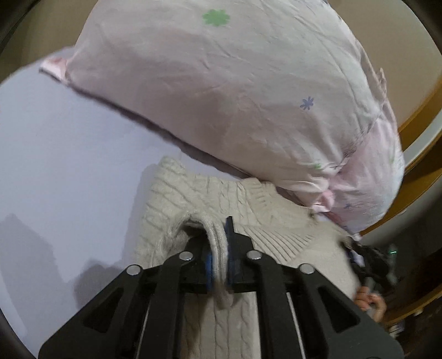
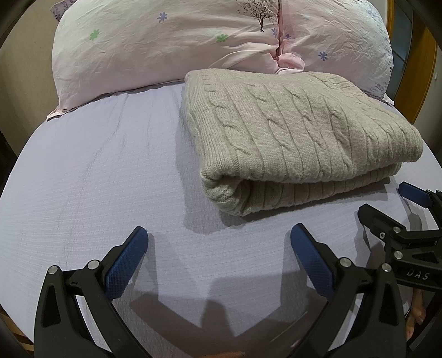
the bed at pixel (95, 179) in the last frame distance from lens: 14 cm
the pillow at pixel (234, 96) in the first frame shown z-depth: 15 cm
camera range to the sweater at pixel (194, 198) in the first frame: 16 cm
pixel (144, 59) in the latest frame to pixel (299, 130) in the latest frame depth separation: 12 cm
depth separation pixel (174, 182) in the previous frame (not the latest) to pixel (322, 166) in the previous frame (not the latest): 9 cm
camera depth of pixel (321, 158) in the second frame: 10 cm
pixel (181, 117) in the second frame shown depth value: 20 cm
